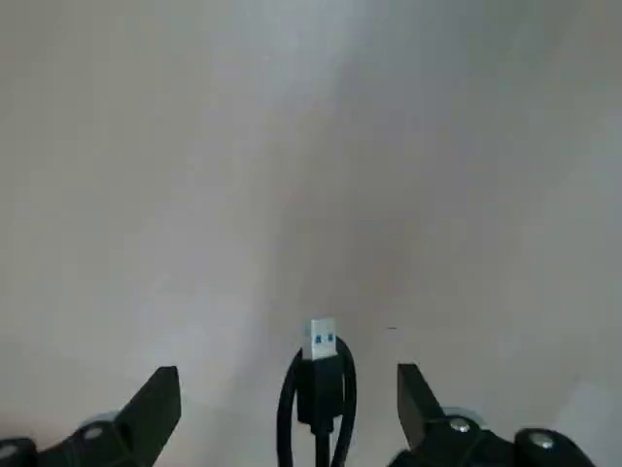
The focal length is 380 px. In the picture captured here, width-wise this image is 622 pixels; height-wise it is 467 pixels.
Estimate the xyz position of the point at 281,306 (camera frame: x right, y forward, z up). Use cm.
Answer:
(-3.3, 40.4, -7.7)

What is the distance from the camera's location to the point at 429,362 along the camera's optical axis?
41.6cm

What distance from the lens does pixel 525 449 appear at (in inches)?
3.43

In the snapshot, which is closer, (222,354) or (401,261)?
(401,261)

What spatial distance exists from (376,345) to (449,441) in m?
0.333

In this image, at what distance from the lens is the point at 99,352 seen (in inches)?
16.97

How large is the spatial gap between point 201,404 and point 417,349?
0.855 ft

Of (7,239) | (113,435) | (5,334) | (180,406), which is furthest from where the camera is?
(5,334)

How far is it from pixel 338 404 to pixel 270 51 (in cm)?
29.3

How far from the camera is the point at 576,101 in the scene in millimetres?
336

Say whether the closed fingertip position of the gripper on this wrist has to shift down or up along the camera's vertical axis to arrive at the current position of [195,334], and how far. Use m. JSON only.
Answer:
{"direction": "down", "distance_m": 0.056}

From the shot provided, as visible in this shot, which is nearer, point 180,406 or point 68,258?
point 180,406

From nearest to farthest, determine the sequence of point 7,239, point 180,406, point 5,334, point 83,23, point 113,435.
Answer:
point 113,435 → point 180,406 → point 83,23 → point 7,239 → point 5,334

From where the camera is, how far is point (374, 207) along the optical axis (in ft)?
1.214

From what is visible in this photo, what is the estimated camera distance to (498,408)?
0.429 metres

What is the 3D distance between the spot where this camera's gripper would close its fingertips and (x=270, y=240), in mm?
236

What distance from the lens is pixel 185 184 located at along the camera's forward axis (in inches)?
14.61

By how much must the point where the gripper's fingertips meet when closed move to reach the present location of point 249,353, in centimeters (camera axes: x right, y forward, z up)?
(-6.2, 26.7, -7.9)

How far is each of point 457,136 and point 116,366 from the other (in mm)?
446

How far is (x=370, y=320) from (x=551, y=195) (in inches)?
8.54

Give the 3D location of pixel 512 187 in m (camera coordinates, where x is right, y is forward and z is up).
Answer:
(0.192, 0.359, 0.046)

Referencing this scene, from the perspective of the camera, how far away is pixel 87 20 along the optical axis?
33.3cm

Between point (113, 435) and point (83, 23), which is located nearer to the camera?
point (113, 435)

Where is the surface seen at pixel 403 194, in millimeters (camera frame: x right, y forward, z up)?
(89, 365, 40)

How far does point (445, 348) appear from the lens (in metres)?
0.410

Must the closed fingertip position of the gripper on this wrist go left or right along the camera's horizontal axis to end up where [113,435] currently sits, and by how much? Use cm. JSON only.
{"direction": "left", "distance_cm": 4.5}

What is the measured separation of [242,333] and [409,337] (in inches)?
7.21
